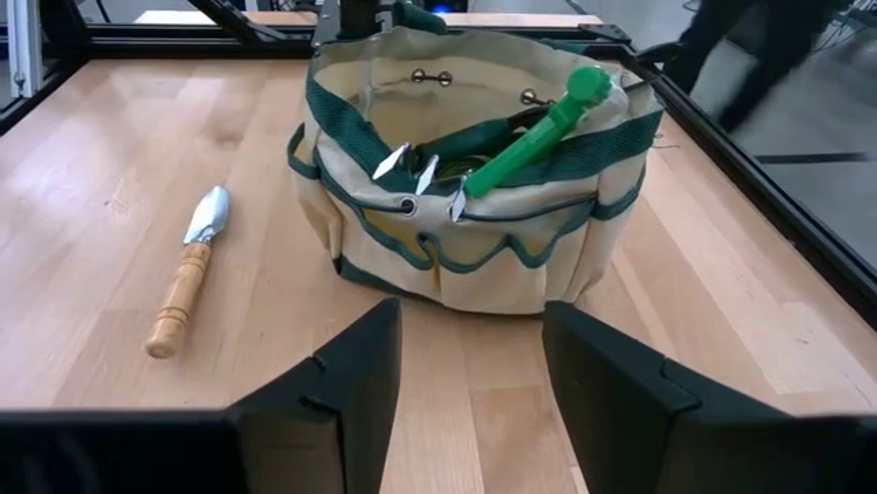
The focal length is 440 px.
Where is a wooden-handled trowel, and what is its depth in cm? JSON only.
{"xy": [211, 212], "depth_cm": 34.2}
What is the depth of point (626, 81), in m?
0.20
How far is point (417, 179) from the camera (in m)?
0.23
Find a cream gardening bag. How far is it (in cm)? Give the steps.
Pixel: (518, 255)
Opposite edges: (304, 121), (627, 212)
Size in the image = sqrt((627 - 304)^2 + (212 - 121)^2) = 336 px
Real size: about 17.6 cm
Distance from the camera = focal length * real size / size in the image = 440 * 17.6 / 336 = 23.0 cm
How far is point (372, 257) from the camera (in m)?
0.27
